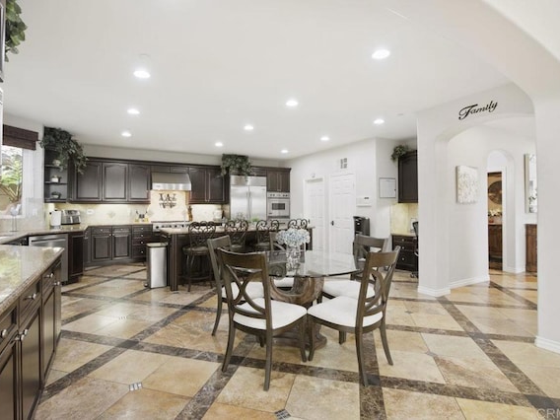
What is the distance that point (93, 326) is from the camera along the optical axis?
316cm

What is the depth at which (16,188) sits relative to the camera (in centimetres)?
496

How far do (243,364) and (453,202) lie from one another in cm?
402

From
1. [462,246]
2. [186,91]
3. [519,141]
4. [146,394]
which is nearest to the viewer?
[146,394]

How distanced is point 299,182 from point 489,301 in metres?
5.40

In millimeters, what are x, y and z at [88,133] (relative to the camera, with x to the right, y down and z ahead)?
(-3814, -1518, 5834)

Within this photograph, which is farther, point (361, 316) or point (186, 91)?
point (186, 91)

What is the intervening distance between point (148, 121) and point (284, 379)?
15.0 feet

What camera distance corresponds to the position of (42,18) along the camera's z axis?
2.28m

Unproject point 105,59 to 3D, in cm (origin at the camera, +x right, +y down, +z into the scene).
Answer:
(-174, -149, 292)

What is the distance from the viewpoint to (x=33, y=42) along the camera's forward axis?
2.59m

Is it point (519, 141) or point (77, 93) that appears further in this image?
point (519, 141)

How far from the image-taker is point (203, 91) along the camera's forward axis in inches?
148

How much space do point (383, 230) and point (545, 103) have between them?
3780 mm

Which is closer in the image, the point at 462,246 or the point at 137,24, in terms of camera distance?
the point at 137,24

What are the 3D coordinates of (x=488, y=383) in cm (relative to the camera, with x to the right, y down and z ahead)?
(151, 125, 224)

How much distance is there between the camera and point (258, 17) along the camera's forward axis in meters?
2.32

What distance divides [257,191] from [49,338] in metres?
6.49

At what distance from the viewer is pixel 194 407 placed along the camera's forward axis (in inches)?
75.0

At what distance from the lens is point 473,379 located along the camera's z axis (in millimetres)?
2284

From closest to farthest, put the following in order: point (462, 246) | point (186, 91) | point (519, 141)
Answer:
point (186, 91) → point (462, 246) → point (519, 141)

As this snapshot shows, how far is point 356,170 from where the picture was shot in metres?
6.79

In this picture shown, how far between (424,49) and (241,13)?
5.69 feet
